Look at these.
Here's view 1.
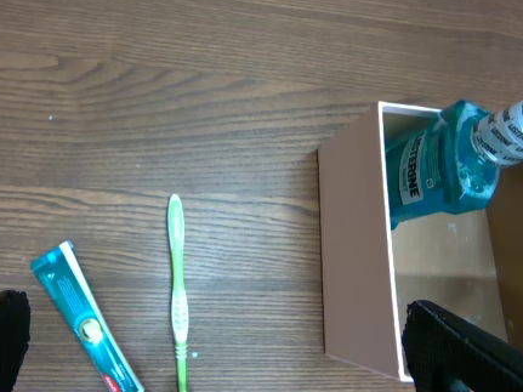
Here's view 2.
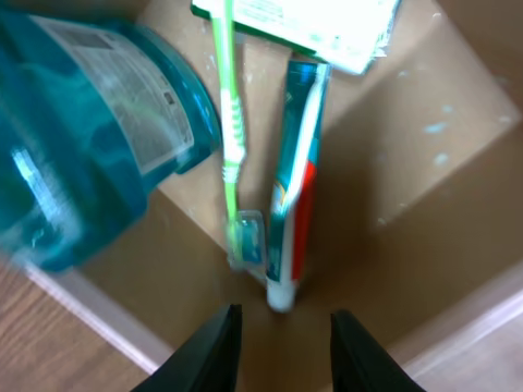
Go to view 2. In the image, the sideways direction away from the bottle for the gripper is right.
